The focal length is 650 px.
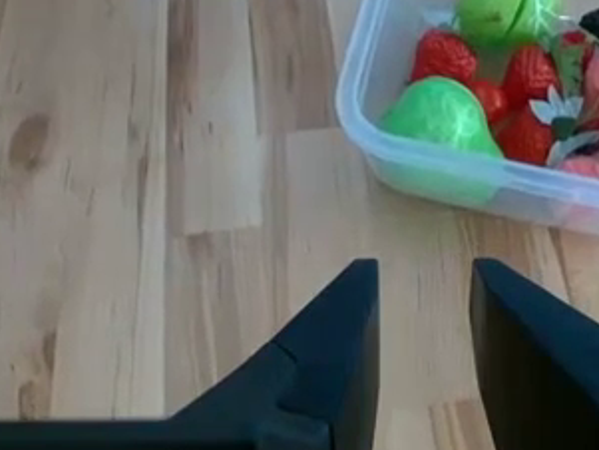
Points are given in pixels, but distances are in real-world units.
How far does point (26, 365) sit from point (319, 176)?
0.14 meters

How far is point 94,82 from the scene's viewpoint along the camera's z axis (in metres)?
0.33

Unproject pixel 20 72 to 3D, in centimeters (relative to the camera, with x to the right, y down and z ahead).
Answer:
(-13.7, -7.6, 33.1)

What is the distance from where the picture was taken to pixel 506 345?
0.08 m

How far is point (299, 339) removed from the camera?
0.08 m

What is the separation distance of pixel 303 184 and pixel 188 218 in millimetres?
54

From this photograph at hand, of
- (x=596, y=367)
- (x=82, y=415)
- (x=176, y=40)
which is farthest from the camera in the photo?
(x=176, y=40)

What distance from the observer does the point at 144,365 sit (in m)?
0.27

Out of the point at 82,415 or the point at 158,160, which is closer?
the point at 82,415

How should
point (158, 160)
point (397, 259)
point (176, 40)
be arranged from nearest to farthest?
point (397, 259) → point (158, 160) → point (176, 40)

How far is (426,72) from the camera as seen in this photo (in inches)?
12.20

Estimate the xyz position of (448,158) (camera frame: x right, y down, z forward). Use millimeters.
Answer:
(59, -26, 250)

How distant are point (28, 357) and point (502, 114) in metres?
0.23

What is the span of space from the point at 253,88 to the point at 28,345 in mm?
152

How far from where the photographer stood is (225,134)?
1.031ft

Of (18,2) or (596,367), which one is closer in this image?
(596,367)

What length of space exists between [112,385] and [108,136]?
116mm

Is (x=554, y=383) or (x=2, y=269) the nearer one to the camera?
(x=554, y=383)

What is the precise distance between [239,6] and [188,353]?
0.18 m

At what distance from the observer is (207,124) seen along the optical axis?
1.039ft

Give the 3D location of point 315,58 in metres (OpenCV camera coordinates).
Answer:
(0.009, -0.086, 0.332)

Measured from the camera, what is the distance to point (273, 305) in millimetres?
280

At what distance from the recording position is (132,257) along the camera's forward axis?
0.954ft
